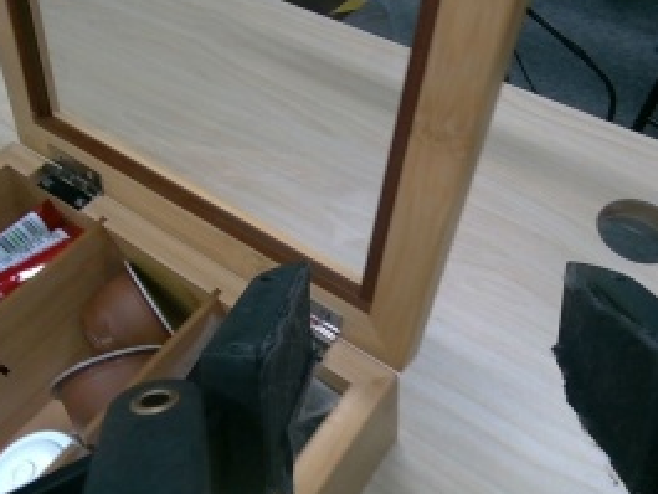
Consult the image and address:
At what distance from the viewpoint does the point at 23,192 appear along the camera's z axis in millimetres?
286

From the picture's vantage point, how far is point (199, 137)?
328 millimetres

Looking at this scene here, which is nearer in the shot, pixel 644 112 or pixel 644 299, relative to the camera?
pixel 644 299

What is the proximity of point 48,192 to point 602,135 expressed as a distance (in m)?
0.34

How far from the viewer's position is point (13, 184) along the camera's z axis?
0.931ft

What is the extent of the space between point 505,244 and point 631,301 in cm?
24.1

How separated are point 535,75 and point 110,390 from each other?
139.3 cm

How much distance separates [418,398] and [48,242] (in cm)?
19.1

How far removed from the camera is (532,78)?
135.9 centimetres

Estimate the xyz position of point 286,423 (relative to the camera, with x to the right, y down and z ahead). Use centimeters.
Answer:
(-0.6, 2.6, 8.1)

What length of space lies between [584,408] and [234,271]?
6.43 inches

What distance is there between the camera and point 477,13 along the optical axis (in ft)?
0.41

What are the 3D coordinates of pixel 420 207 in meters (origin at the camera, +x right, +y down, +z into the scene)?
(0.028, -0.012, 0.159)

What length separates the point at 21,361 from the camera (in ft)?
0.81

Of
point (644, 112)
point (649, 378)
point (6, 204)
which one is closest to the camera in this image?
point (649, 378)

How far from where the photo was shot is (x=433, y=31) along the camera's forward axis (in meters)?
0.14

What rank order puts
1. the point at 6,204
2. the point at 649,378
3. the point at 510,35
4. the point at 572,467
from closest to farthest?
the point at 649,378 < the point at 510,35 < the point at 572,467 < the point at 6,204

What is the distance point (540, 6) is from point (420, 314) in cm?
165.2

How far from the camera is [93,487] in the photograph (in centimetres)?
5.5

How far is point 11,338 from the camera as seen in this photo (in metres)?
0.24

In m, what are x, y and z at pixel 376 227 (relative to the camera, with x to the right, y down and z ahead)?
(0.016, -0.006, 0.175)

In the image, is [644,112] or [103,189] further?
[644,112]

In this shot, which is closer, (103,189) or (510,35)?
(510,35)
